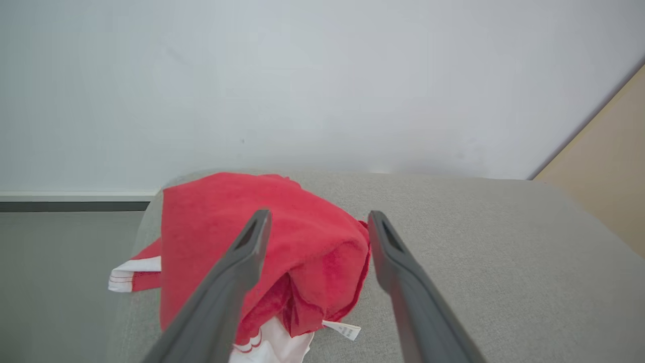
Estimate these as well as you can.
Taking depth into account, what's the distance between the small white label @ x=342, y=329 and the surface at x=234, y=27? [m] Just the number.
0.512
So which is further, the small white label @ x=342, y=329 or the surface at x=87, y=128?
surface at x=87, y=128
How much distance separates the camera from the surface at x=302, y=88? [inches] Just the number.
20.8
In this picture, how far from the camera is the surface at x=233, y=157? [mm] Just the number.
616
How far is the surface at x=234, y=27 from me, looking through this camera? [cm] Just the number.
43.5
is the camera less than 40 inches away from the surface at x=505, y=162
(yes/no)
yes
